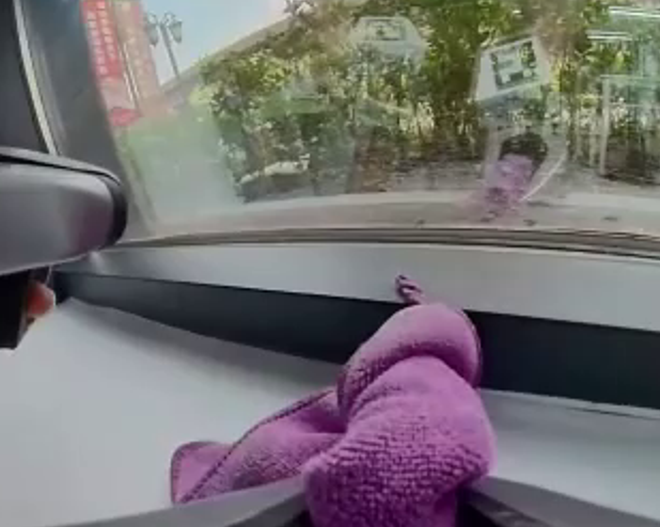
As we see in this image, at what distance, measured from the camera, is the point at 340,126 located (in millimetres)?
232

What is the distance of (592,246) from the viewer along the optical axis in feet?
0.48

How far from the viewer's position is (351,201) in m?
0.25

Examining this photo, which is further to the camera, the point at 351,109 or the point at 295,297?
the point at 351,109

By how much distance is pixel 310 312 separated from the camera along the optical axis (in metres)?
0.18

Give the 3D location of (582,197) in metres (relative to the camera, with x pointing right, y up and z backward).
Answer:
(0.147, 0.044, -0.155)

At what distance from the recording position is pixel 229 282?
0.712ft

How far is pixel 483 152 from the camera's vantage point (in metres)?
0.18

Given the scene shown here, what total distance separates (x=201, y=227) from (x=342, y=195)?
0.19 metres

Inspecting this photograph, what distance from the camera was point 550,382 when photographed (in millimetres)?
118

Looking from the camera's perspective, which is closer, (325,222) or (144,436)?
(144,436)

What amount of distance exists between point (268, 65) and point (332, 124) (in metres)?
0.08

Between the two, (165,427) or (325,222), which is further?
(325,222)

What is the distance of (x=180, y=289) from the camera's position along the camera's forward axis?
0.25m

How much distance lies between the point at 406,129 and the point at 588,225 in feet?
0.43

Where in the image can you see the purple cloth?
(396,436)

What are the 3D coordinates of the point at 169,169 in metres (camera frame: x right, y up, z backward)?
(-0.189, 0.111, -0.372)

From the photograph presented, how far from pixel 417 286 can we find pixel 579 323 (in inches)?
3.01
